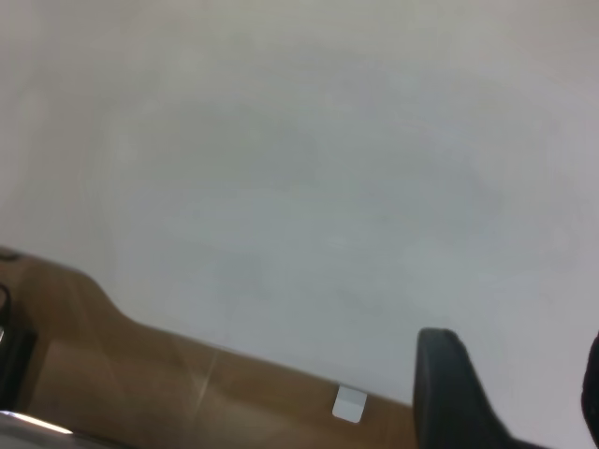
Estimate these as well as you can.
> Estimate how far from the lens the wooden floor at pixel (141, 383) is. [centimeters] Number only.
126.3
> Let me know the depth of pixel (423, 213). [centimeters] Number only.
46.1
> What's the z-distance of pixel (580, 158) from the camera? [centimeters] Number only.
48.1
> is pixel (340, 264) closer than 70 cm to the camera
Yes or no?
Yes.
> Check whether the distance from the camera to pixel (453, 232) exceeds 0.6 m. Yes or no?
No.
